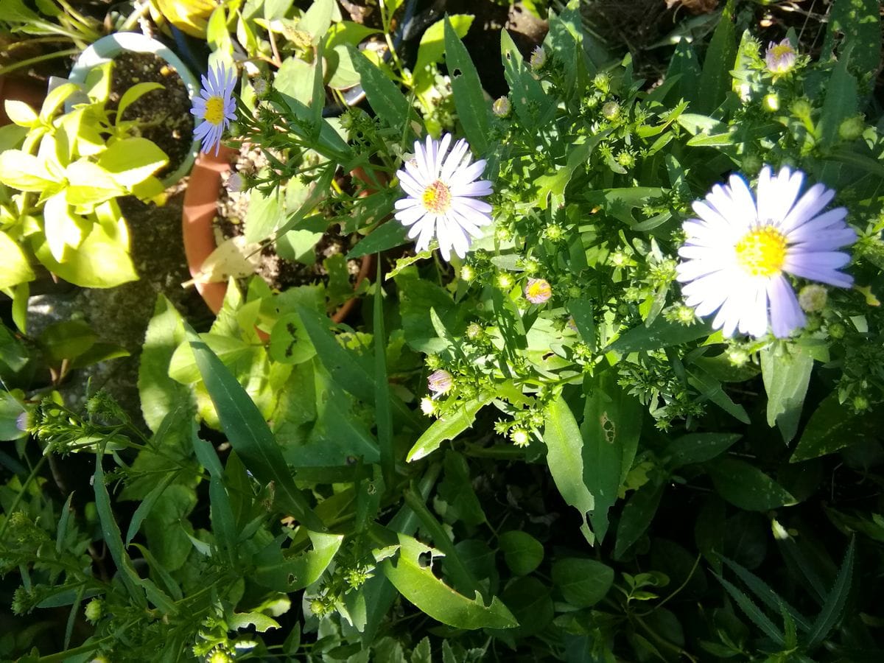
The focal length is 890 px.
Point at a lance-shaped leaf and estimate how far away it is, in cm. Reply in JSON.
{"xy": [250, 432], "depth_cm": 43.5}
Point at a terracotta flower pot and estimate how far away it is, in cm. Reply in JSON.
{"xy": [204, 233], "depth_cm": 58.4}
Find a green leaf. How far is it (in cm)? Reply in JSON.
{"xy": [381, 386], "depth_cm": 44.8}
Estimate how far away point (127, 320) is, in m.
0.639
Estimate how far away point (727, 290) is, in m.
0.357
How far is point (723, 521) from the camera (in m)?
0.497
